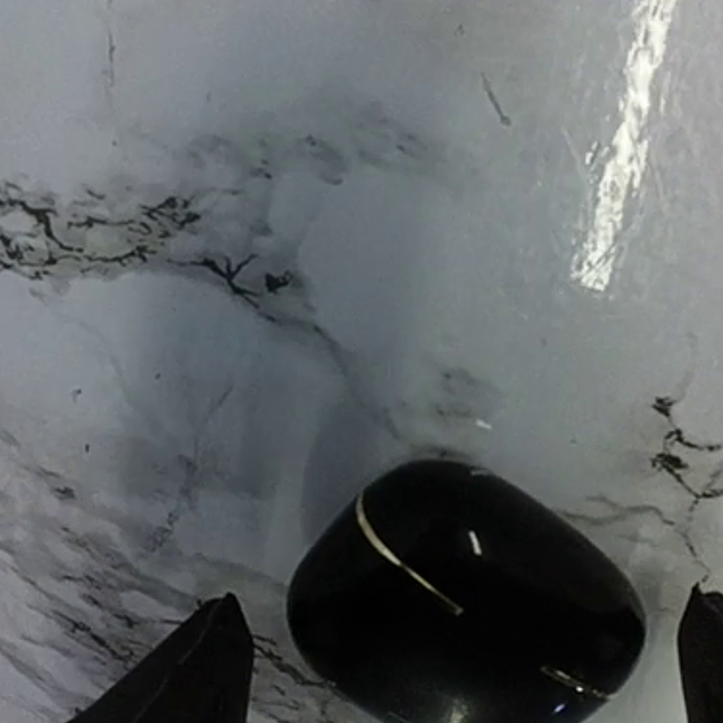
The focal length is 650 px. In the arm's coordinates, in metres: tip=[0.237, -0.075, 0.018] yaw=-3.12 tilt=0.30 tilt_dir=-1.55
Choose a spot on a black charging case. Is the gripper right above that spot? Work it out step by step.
Black charging case: pixel (453, 607)
Going straight down, the gripper lands at: (464, 637)
Gap right in the picture ≈ -0.001 m
Gap up in the picture ≈ 0.011 m
Picture right, in the arm's axes = (cos(yaw), sin(yaw)) = (cos(-3.12), sin(-3.12)) = (-1.000, -0.022)
Picture up, in the arm's axes = (-sin(yaw), cos(yaw)) = (0.022, -1.000)
Move = gap right × picture right + gap up × picture up = -0.001 × (-1.000, -0.022) + 0.011 × (0.022, -1.000) = (0.001, -0.011) m
Target = tip + move = (0.237, -0.075) + (0.001, -0.011) = (0.238, -0.086) m
Length of the move = √(0.001² + (-0.011)²) = 0.011 m
Lined up (within 0.02 m)? 0.011 < 0.02, so yes
